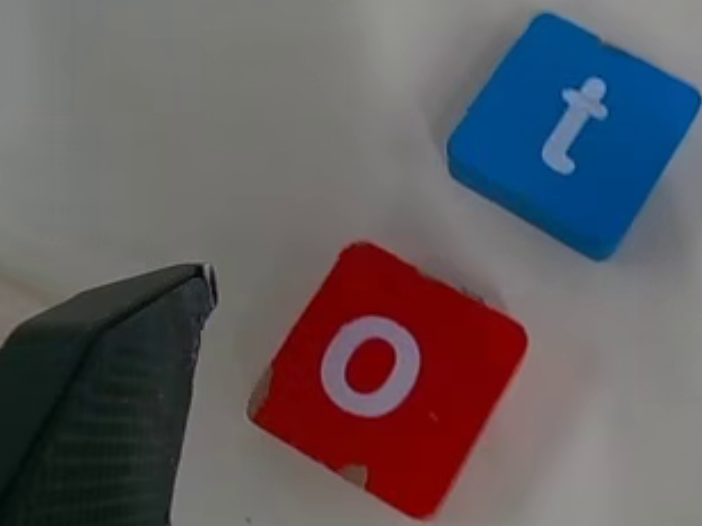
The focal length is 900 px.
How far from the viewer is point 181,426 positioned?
101mm

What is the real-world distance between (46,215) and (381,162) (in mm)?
58

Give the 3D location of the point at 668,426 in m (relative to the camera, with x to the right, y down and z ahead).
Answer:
(0.050, 0.026, 0.136)

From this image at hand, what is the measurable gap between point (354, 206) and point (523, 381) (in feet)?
0.14

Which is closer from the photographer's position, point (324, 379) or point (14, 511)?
point (14, 511)

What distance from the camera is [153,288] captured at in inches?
3.80

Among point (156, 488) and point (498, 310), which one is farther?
point (498, 310)

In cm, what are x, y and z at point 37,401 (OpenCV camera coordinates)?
(-2.3, 1.0, 7.1)

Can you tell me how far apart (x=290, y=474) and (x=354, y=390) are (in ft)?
0.07

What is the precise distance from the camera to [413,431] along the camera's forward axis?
13.0 cm

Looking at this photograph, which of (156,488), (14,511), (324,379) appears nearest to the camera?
(14,511)

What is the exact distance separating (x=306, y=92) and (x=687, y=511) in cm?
9.8

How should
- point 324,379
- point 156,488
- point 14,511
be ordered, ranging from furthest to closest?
point 324,379 → point 156,488 → point 14,511

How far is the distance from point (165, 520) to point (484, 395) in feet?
0.17

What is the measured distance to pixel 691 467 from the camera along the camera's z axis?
133 millimetres

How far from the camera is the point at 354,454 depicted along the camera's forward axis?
0.426 feet

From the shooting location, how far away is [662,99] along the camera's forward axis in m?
0.14

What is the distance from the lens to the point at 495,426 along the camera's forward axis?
142mm

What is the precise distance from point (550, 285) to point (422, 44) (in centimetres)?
5.3

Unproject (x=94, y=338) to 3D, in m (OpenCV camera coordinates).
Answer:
(-0.021, 0.006, 0.079)

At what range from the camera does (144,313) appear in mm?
89

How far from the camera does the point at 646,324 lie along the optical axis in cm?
14.2

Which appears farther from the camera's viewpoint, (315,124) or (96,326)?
(315,124)
